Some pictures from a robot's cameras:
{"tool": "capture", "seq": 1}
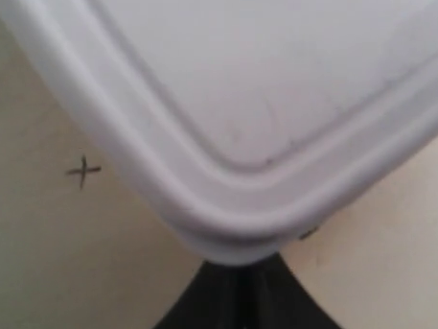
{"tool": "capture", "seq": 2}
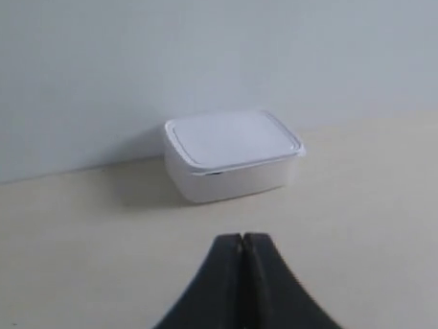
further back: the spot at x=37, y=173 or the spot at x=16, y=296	spot at x=37, y=173
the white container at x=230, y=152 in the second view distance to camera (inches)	25
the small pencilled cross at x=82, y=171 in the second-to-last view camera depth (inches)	6
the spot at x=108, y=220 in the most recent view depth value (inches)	24
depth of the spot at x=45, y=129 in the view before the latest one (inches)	6
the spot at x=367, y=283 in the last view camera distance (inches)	22
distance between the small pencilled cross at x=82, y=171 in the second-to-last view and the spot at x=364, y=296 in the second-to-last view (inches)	4
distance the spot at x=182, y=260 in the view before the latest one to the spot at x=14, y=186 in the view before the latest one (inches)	2
